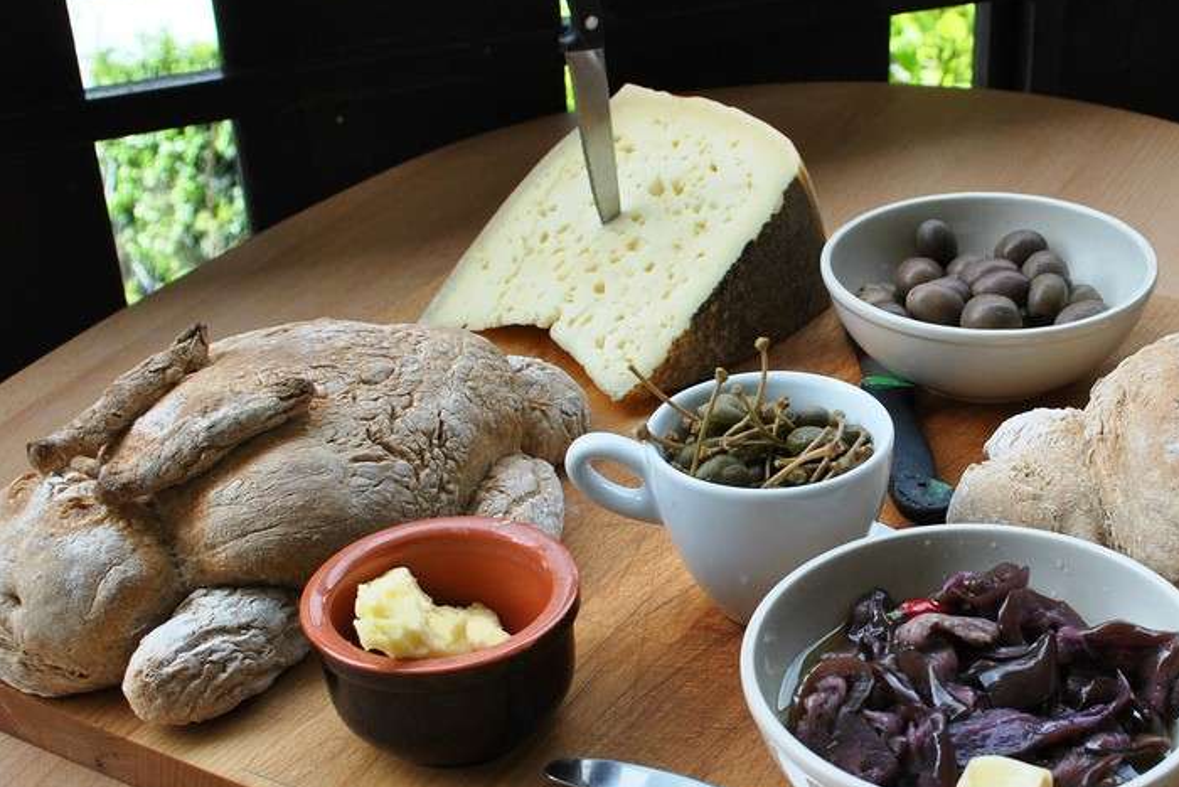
will need to grip the white ceramic cup, how wide is it
[A] 135 millimetres
[B] 392 millimetres
[C] 79 millimetres
[D] 230 millimetres
C

how far is the white bowl of olives at (989, 292) from the white ceramic cup at (740, 516) in real life
[A] 116 millimetres
[B] 201 millimetres
B

What's your best estimate of how long the white bowl of olives at (989, 292) is?
[A] 217 millimetres
[B] 129 millimetres
[C] 366 millimetres
[D] 77 millimetres
B

What's the depth of the white bowl at (922, 577) in this frame?
[A] 516 millimetres
[B] 1334 millimetres
[C] 829 millimetres
[D] 2144 millimetres
C

